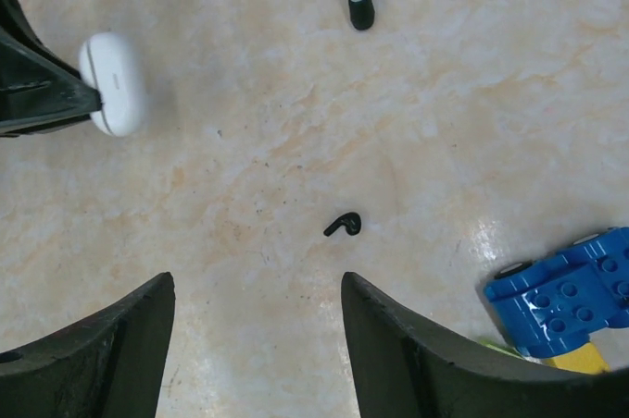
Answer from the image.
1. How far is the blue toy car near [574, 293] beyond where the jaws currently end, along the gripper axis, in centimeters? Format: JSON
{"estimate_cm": 4.2}
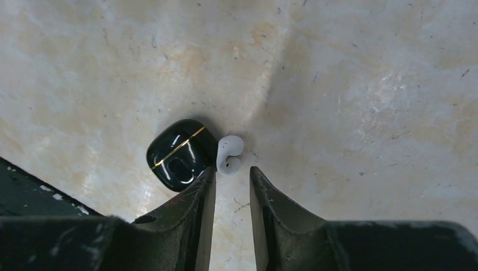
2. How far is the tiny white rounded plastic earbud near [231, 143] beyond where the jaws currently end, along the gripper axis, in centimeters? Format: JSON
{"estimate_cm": 1.9}
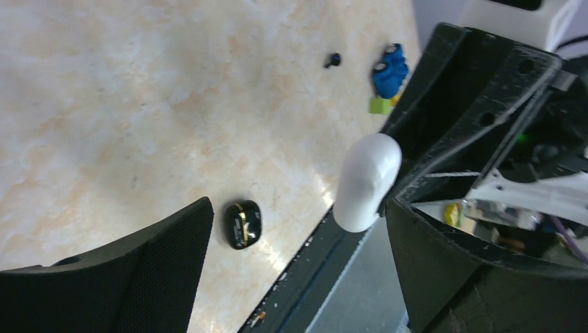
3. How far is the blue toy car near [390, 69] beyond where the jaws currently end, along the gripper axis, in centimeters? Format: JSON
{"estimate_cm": 36.7}
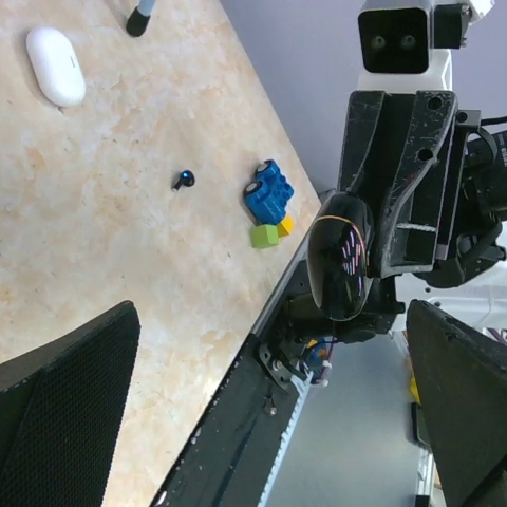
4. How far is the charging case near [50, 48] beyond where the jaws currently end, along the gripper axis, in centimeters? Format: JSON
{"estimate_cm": 28.9}
